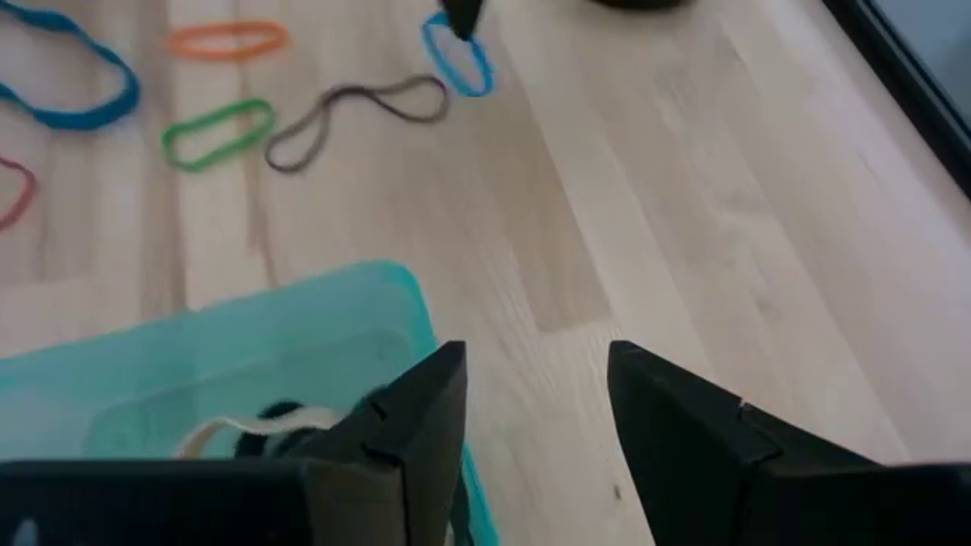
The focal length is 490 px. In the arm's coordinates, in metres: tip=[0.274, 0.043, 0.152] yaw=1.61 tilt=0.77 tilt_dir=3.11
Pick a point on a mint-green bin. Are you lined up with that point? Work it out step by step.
Mint-green bin: at (106, 396)
Where the gripper would land if it went straight down: (485, 434)
Gap right in the image ~ -0.193 m
Gap up in the image ~ 0.015 m
Image right, in the arm's axes = (cos(yaw), sin(yaw)) = (cos(1.61), sin(1.61)) = (-0.039, 0.999)
Image up, in the arm's axes = (-sin(yaw), cos(yaw)) = (-0.999, -0.039)
Move = gap right * image right + gap up * image up = -0.193 * (-0.039, 0.999) + 0.015 * (-0.999, -0.039) = (-0.007, -0.193) m
New position = tip + move = (0.274, 0.043) + (-0.007, -0.193) = (0.267, -0.150) m
Distance to move = sqrt((-0.007)**2 + (-0.193)**2) = 0.193 m
Lined up (within 0.02 m)? 0.193 >= 0.02, so no
